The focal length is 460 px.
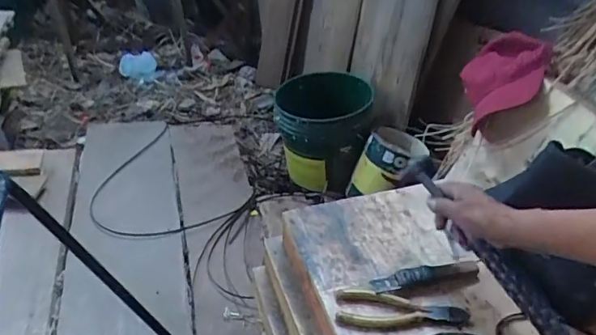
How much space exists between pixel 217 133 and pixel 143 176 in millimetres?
293

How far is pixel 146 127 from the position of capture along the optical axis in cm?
149.7

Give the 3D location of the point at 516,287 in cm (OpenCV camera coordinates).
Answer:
(27.4, 15.1, 57.6)

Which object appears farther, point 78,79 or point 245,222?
point 78,79

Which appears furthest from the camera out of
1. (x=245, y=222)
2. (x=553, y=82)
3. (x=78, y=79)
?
(x=78, y=79)

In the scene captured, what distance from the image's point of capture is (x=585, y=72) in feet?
2.65

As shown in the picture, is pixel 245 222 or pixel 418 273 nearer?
pixel 418 273

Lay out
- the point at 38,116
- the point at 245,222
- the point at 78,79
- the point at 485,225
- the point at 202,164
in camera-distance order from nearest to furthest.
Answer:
1. the point at 485,225
2. the point at 245,222
3. the point at 202,164
4. the point at 38,116
5. the point at 78,79

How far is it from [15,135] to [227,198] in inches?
33.81

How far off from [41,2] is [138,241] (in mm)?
1813

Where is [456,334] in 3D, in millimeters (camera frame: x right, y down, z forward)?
(197, 208, 572)

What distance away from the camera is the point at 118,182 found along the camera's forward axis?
4.482 feet

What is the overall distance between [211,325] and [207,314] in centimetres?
2.7

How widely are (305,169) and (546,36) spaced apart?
750 mm

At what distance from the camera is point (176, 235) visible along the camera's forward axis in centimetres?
113.2

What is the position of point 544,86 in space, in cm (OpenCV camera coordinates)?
(41.9, -13.7, 78.0)

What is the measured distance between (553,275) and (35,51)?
2336mm

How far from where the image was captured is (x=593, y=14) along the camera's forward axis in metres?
0.78

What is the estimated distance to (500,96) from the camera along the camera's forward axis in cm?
84.9

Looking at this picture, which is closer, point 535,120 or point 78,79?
point 535,120

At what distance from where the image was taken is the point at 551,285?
1.904ft

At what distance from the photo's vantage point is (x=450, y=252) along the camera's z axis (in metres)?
0.69

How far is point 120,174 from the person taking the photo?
1370 mm
